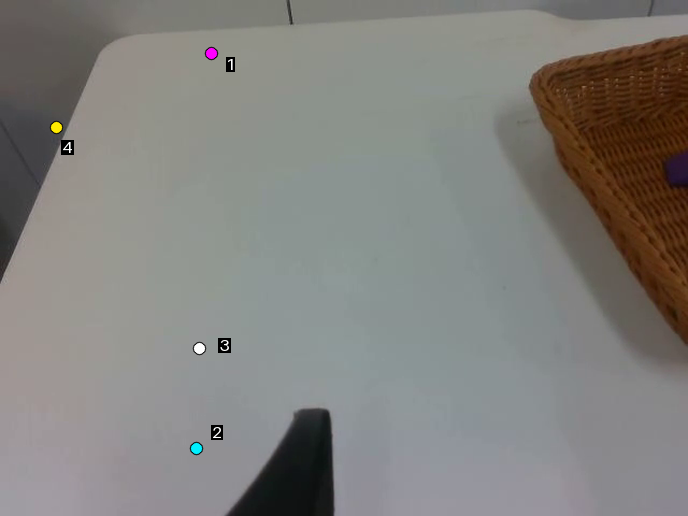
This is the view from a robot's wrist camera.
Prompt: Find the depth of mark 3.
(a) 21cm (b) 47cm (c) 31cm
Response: (b)

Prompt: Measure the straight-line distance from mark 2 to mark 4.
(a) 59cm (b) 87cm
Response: (a)

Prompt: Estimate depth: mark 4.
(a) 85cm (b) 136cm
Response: (a)

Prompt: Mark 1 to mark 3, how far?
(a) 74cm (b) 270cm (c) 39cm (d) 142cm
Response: (c)

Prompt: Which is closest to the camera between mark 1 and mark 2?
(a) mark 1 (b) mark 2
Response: (b)

